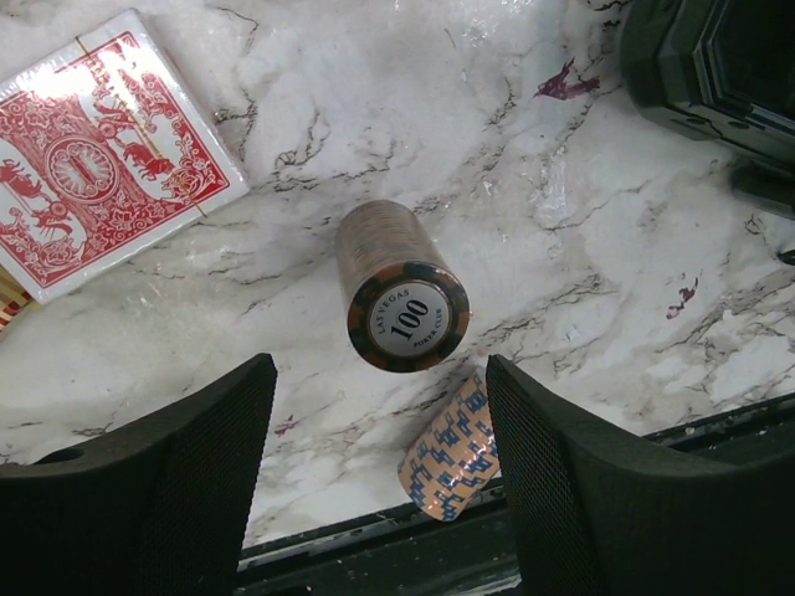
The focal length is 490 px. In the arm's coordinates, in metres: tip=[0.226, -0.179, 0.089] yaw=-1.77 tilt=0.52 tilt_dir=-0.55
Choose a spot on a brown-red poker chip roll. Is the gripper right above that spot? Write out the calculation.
Brown-red poker chip roll: pixel (406, 303)
Going straight down, the gripper lands at: (374, 350)
Offset right in the image ≈ 0.010 m
Offset up in the image ≈ 0.016 m
Image right, in the arm's axes = (cos(yaw), sin(yaw)) = (cos(-1.77), sin(-1.77)) = (-0.198, -0.980)
Image up, in the arm's axes = (-sin(yaw), cos(yaw)) = (0.980, -0.198)
Move = offset right * image right + offset up * image up = 0.010 * (-0.198, -0.980) + 0.016 * (0.980, -0.198) = (0.014, -0.013) m
Goal = tip + move = (0.226, -0.179) + (0.014, -0.013) = (0.240, -0.192) m
Length of the move = sqrt(0.014^2 + (-0.013)^2) = 0.019 m
Lined up (within 0.02 m)? 0.019 < 0.02, so yes
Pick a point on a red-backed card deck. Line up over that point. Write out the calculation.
Red-backed card deck: pixel (114, 162)
Going straight down, the gripper lands at: (374, 350)
Offset right in the image ≈ -0.082 m
Offset up in the image ≈ 0.057 m
Image right, in the arm's axes = (cos(yaw), sin(yaw)) = (cos(-1.77), sin(-1.77)) = (-0.198, -0.980)
Image up, in the arm's axes = (-sin(yaw), cos(yaw)) = (0.980, -0.198)
Move = offset right * image right + offset up * image up = -0.082 * (-0.198, -0.980) + 0.057 * (0.980, -0.198) = (0.072, 0.069) m
Goal = tip + move = (0.226, -0.179) + (0.072, 0.069) = (0.298, -0.110) m
Length of the move = sqrt(0.072^2 + 0.069^2) = 0.100 m
Already lined up (within 0.02 m)? 0.100 >= 0.02, so no
